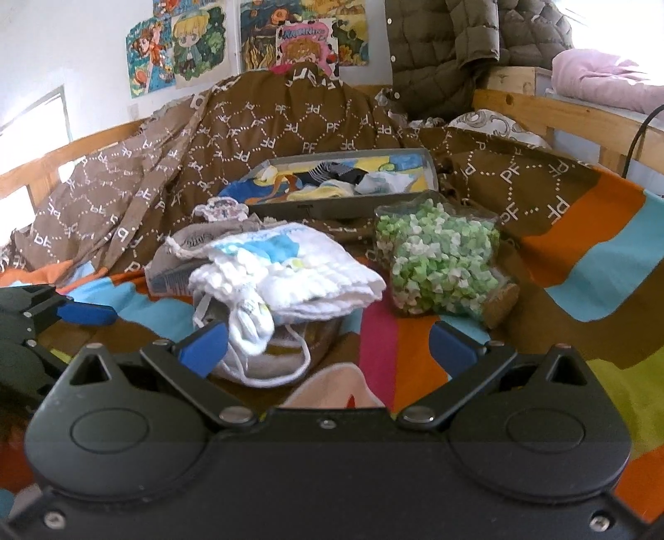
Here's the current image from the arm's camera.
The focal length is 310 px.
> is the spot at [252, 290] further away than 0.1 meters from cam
yes
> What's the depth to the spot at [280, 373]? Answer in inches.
7.5 inches, roughly.
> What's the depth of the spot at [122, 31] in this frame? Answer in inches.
Around 36.7 inches.
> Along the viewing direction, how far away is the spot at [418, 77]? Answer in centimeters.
It's roughly 79.3 centimeters from the lens.
